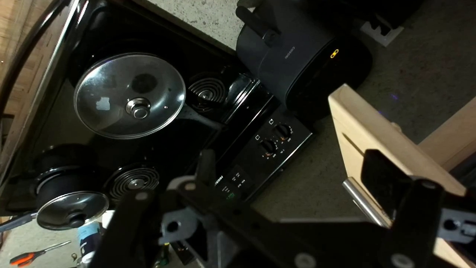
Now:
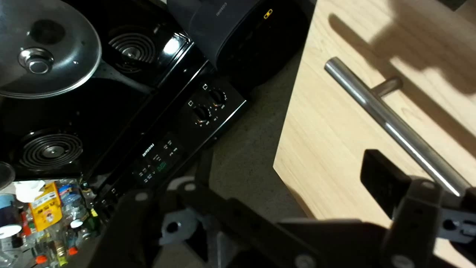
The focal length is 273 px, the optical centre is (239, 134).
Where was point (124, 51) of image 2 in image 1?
[200, 94]
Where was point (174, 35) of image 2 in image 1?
[240, 75]
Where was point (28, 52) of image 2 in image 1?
[132, 102]
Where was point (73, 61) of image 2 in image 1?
[163, 106]
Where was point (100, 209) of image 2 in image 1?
hidden
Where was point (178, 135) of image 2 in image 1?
[246, 168]
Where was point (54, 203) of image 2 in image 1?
hidden
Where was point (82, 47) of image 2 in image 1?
[168, 93]
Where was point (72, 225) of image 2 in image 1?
hidden
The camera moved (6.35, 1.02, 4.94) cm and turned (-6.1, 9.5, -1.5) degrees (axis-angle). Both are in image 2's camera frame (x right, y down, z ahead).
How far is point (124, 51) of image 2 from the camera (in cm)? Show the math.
Match in image 1: (200, 94)
Lens distortion: small
Without the rotation = (200, 94) rotated by (6.1, -9.5, 1.5) degrees = (152, 60)
Shift in x = 152 - 124 = 28 px
Pixels from centre = 152 - 239 = -87 px
Depth = (focal length * move right - pixels from centre * move ahead) / shift = (273 * 6.35 - (-87) * 4.94) / 28 = (1733.55 - (-429.78)) / 28 = 2163.33 / 28 = 77.3 cm
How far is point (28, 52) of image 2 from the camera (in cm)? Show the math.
Match in image 1: (132, 102)
Lens distortion: small
Without the rotation = (132, 102) rotated by (6.1, -9.5, 1.5) degrees = (74, 64)
Shift in x = 74 - 28 = 46 px
Pixels from centre = 74 - 239 = -165 px
Depth = (focal length * move right - pixels from centre * move ahead) / shift = (273 * 6.35 - (-165) * 4.94) / 46 = (1733.55 - (-815.1)) / 46 = 2548.65 / 46 = 55.4 cm
